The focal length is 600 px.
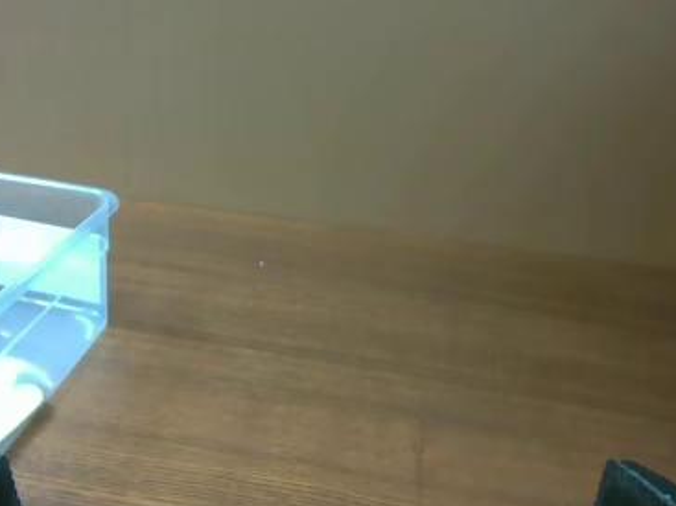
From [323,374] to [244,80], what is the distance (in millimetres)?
308

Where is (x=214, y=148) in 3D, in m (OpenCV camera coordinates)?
(-0.126, -0.107, 0.606)

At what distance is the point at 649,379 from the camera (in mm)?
463

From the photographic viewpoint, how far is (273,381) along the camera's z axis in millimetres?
400

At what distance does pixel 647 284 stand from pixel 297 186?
36.5cm

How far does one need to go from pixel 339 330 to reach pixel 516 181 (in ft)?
0.868

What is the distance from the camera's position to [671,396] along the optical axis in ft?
1.471

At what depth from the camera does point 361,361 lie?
43.3cm

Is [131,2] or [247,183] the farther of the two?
[247,183]

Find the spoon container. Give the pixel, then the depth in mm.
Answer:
(74, 241), 336 mm

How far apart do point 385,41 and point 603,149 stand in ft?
0.775

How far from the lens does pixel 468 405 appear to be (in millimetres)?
406

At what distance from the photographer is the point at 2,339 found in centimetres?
30.5

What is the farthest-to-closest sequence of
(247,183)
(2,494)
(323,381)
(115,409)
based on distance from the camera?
(247,183)
(323,381)
(115,409)
(2,494)

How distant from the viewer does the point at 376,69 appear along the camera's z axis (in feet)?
1.855

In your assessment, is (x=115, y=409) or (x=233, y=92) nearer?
(x=115, y=409)

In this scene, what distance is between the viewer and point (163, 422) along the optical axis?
0.352 meters

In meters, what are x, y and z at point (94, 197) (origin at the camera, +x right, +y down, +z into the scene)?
(-0.163, -0.037, 0.392)
